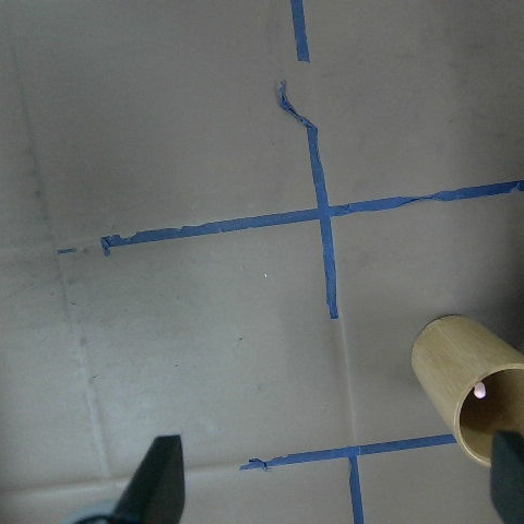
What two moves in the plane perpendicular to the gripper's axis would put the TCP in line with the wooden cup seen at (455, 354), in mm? right: 114, then down: 38
